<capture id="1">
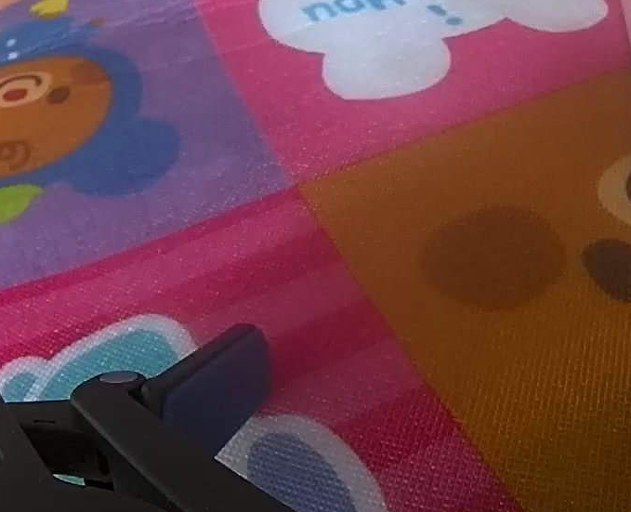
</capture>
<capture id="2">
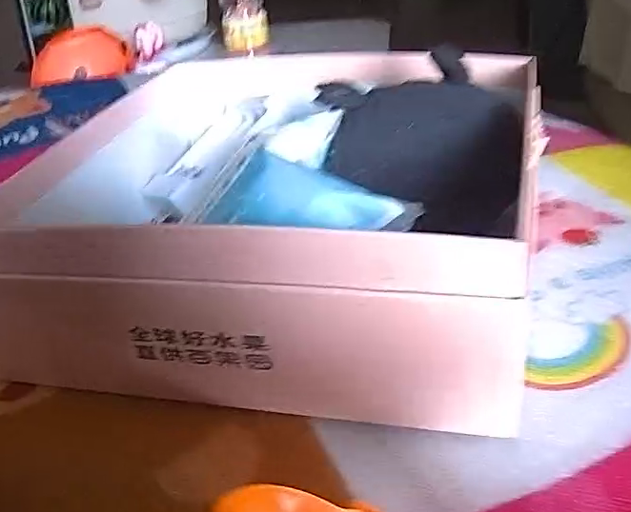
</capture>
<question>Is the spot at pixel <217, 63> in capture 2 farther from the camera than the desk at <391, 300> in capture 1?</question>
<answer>Yes.</answer>
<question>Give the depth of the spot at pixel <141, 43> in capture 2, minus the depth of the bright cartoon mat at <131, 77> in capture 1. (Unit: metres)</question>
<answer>0.759</answer>
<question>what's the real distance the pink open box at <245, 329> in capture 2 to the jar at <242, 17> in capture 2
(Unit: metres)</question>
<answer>1.109</answer>
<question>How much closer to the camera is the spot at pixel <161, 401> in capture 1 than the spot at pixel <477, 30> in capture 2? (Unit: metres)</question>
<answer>2.763</answer>
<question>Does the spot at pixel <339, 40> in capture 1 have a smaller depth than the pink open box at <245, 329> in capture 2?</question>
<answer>No.</answer>
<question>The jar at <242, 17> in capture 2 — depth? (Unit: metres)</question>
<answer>1.218</answer>
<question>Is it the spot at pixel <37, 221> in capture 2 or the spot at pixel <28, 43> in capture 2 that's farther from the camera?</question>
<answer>spot at pixel <28, 43> in capture 2</answer>
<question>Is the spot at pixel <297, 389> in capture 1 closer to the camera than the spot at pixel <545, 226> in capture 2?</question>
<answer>Yes.</answer>
